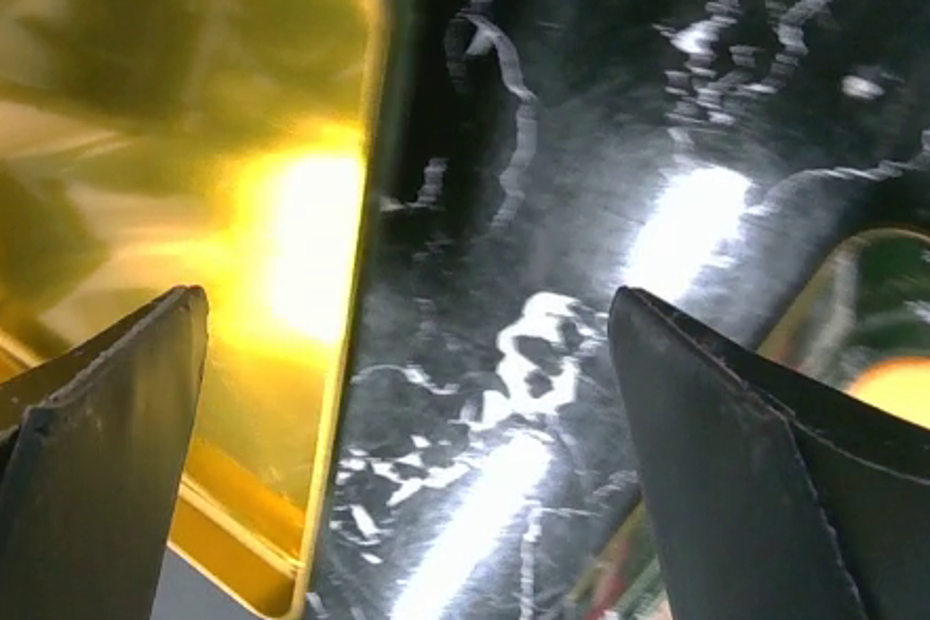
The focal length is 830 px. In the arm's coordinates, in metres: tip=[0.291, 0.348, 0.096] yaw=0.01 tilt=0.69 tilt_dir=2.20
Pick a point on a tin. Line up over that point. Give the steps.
Tin: pixel (157, 104)
Where the gripper would land: (545, 178)
Offset right in the picture ≈ -0.105 m
Offset up in the picture ≈ 0.017 m
Picture right, in the arm's axes = (cos(yaw), sin(yaw)) = (cos(0.01), sin(0.01)) = (1.000, 0.010)
Picture up, in the arm's axes = (-sin(yaw), cos(yaw)) = (-0.010, 1.000)
Move = offset right × picture right + offset up × picture up = -0.105 × (1.000, 0.010) + 0.017 × (-0.010, 1.000) = (-0.105, 0.016) m
New position = tip + move = (0.291, 0.348) + (-0.105, 0.016) = (0.186, 0.364) m
Distance to move = √((-0.105)² + 0.016²) = 0.106 m
Already lined up (within 0.02 m)? 0.106 ≥ 0.02, so no
